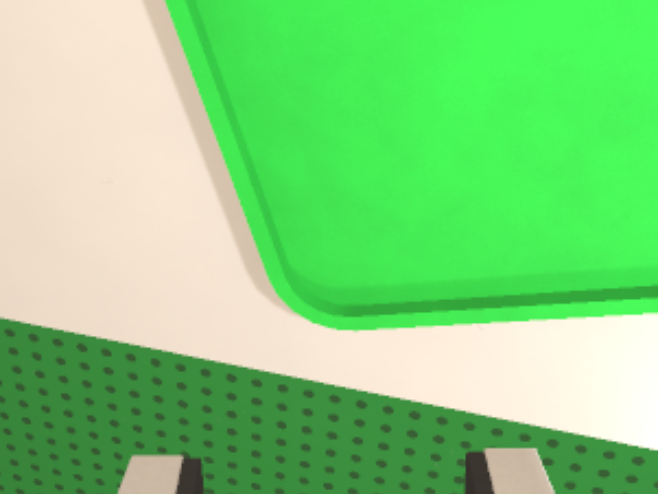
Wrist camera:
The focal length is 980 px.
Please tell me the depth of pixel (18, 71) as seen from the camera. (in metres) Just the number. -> 0.392
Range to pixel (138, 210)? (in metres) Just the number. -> 0.422
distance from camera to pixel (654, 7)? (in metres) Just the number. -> 0.316
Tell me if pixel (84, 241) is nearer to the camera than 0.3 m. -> no
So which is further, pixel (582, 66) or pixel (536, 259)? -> pixel (536, 259)
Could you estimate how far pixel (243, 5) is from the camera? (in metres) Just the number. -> 0.349
